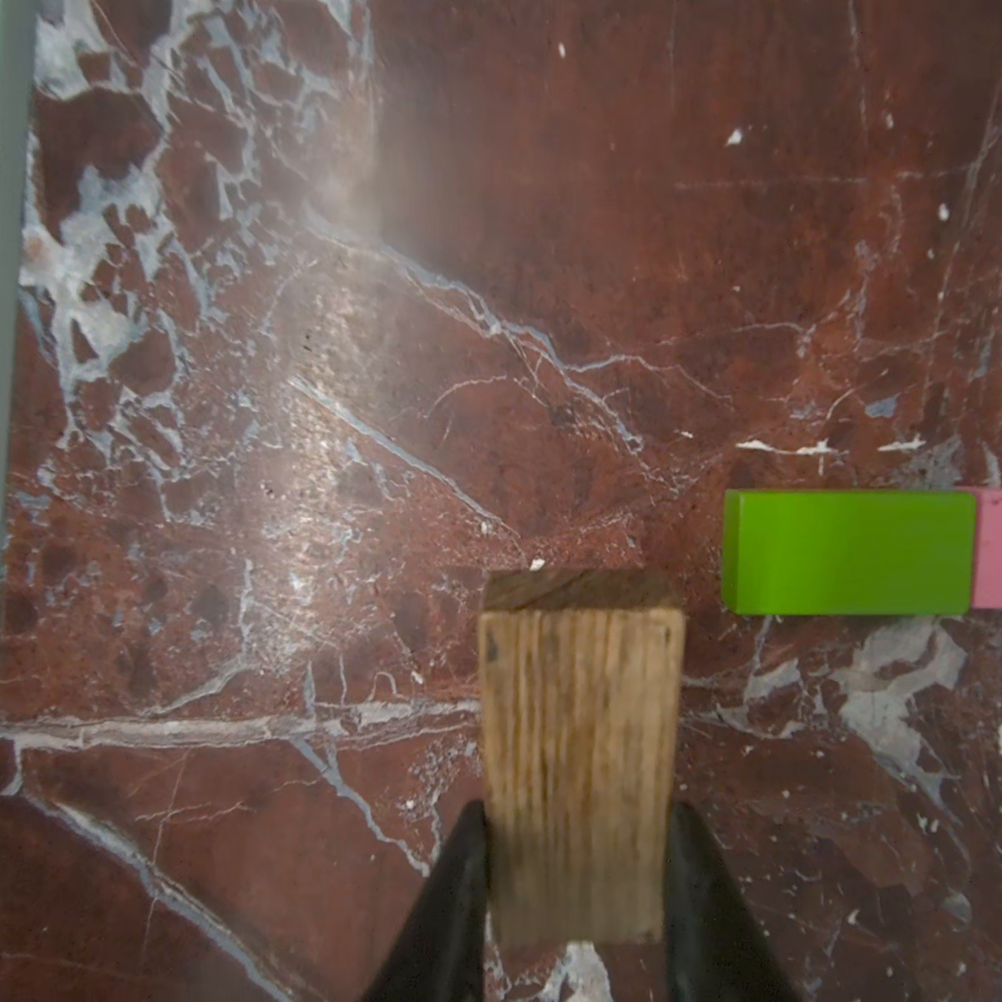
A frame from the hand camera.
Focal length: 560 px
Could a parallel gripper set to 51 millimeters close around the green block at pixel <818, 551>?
yes
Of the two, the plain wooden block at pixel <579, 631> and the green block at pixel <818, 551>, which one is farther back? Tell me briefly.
The green block lies farther out.
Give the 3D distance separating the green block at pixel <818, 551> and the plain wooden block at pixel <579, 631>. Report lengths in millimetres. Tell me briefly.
90 millimeters
